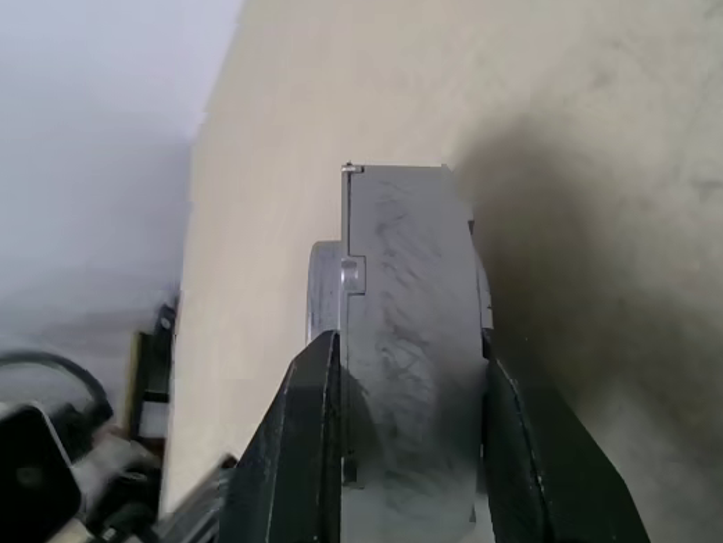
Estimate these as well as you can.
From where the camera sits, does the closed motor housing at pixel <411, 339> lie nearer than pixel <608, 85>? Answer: yes
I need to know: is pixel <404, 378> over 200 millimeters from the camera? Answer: no
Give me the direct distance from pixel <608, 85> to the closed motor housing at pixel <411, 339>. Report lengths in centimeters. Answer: 7 centimeters
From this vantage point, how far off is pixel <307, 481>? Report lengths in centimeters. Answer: 7 centimeters
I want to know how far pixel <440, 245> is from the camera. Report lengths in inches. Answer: 4 inches
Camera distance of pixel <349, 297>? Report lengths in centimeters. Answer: 9 centimeters
